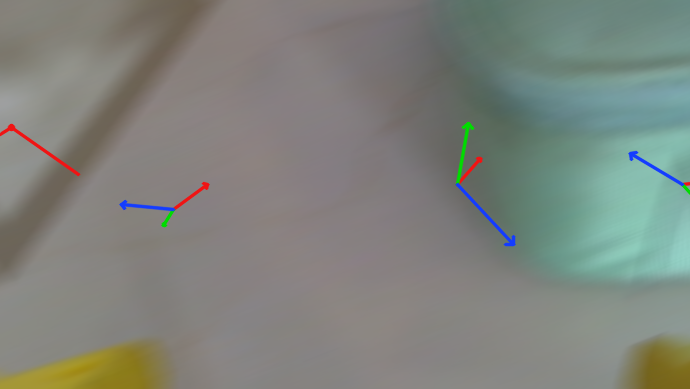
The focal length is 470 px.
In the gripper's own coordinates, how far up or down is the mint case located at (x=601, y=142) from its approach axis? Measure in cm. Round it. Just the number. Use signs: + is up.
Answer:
+3
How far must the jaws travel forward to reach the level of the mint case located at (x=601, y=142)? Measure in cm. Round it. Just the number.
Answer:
4
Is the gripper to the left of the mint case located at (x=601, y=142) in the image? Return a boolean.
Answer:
true
